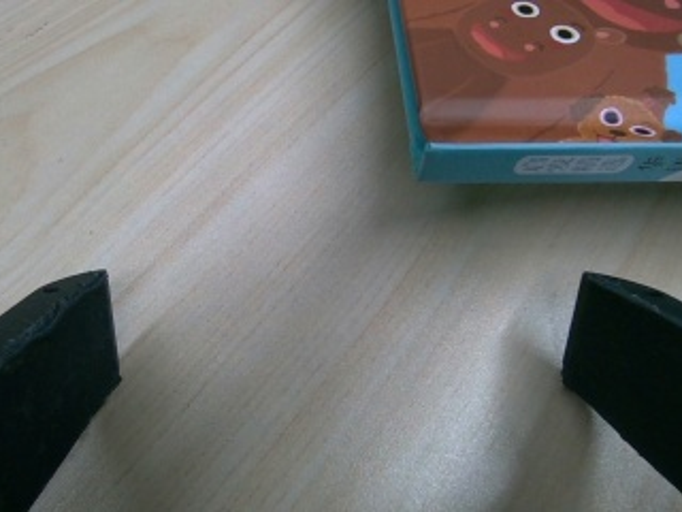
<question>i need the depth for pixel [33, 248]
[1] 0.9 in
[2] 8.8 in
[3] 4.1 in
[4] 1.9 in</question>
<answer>3</answer>
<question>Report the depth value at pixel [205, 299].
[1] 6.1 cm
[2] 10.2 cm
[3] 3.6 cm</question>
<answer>2</answer>
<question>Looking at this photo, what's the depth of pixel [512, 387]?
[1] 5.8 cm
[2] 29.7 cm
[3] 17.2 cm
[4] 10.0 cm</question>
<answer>4</answer>
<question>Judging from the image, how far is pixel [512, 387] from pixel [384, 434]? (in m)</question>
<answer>0.029 m</answer>
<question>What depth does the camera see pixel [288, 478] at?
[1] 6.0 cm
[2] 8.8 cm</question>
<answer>2</answer>
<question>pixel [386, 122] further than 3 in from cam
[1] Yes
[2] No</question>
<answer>1</answer>
